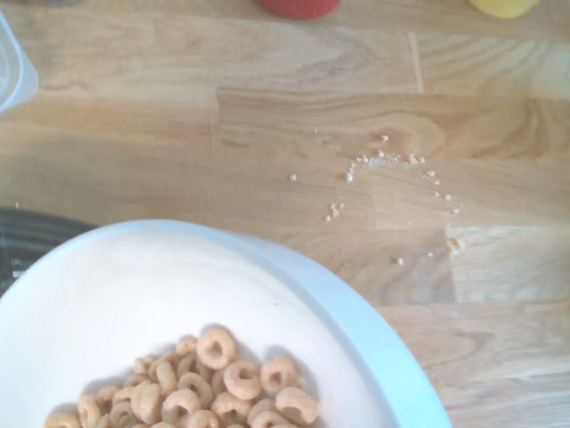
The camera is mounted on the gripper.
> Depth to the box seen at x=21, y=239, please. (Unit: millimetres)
254 mm
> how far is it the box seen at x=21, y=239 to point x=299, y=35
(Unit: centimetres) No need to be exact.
23 cm
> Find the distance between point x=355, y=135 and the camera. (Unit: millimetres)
366 mm
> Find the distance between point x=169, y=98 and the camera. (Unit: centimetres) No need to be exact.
34 cm
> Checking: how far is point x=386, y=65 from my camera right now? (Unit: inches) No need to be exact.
15 in
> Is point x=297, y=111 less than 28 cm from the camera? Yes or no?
no
